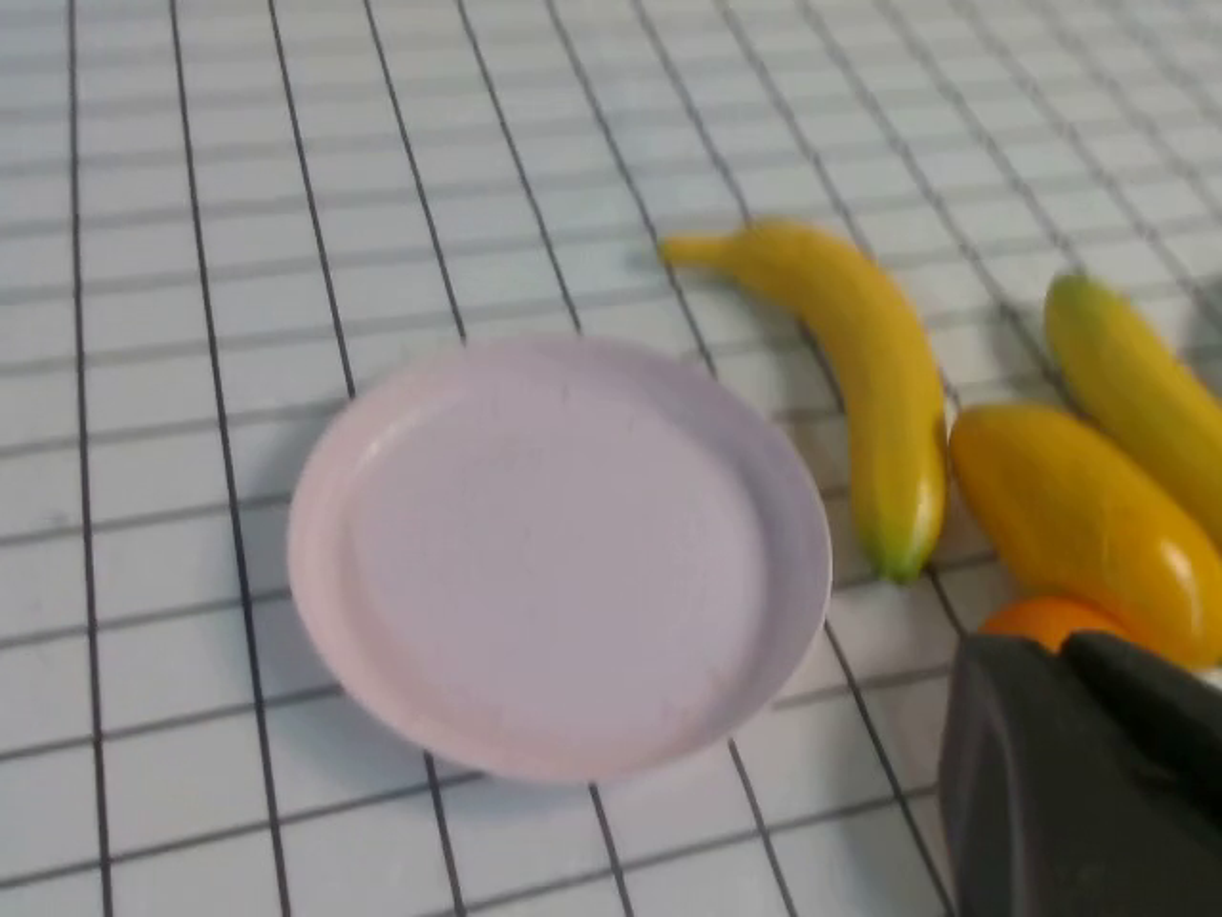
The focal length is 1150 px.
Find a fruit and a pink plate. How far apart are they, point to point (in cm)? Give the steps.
Fruit: at (1079, 524), depth ~ 38.0 cm
Pink plate: at (562, 549), depth ~ 41.0 cm
Difference in the image plane ~ 17.1 cm
Depth difference = 41.0 - 38.0 = 3.0 cm
Total distance = sqrt(difference in the image plane**2 + depth difference**2) = sqrt(17.1**2 + 3.0**2) = 17.4 cm
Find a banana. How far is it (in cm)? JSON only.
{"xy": [787, 262], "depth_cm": 47.8}
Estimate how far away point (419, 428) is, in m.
0.43
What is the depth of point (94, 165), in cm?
50.8
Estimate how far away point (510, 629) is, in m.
0.39
